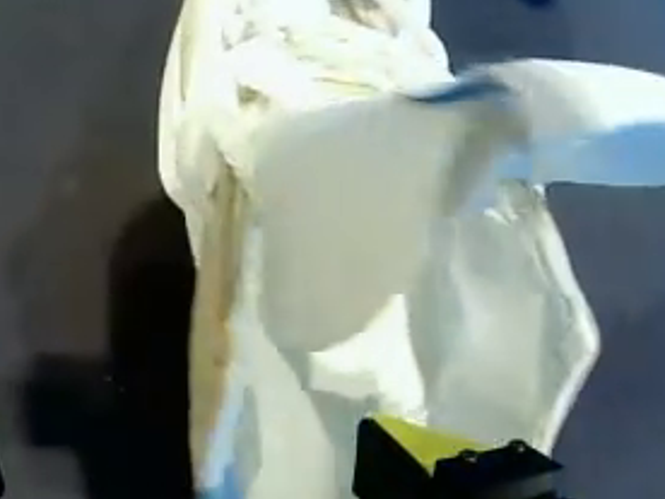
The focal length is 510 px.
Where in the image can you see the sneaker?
(367, 266)

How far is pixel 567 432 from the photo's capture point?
8.74 inches

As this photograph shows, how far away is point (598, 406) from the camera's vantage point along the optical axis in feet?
0.751

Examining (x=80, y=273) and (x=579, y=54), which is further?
(x=579, y=54)

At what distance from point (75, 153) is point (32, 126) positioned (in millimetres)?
24

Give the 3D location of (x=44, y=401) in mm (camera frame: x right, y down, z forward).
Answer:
(-106, 60, 166)

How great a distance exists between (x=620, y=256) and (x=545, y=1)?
0.149 m

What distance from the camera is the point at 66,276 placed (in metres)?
0.175

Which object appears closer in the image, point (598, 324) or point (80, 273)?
point (80, 273)

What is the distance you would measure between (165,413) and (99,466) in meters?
0.034

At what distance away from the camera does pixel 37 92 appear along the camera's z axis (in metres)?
0.182

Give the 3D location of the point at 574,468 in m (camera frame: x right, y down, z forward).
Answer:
(0.130, 0.107, 0.221)

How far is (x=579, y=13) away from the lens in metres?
0.269

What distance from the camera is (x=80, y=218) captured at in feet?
0.591

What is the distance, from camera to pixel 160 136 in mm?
176

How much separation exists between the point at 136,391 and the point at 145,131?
0.104 m

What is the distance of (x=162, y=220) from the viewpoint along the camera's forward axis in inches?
7.42

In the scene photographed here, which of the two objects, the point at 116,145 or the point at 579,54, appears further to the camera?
the point at 579,54
